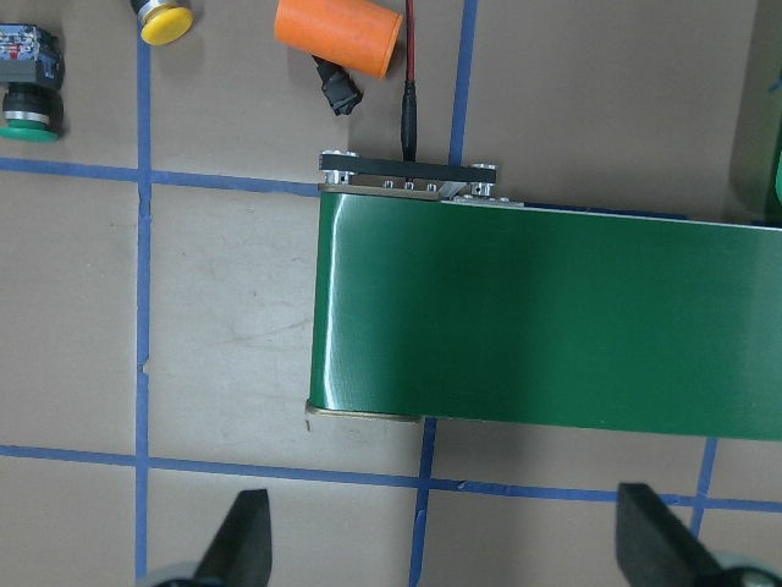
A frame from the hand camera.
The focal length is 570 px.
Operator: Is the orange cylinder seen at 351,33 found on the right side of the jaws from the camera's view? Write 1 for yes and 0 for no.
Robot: 0
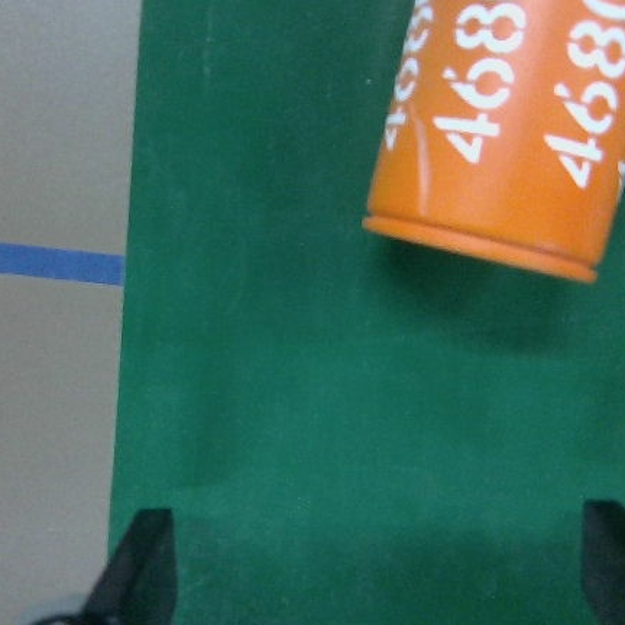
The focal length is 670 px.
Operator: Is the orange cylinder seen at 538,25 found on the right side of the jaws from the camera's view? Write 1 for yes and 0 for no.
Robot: 1
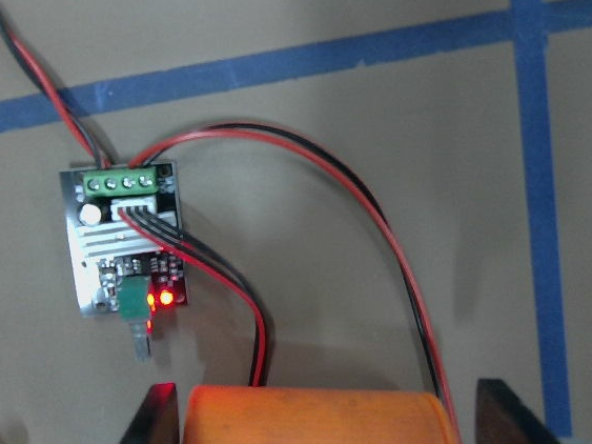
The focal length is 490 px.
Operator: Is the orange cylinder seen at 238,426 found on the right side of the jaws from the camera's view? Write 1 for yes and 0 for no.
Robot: 0
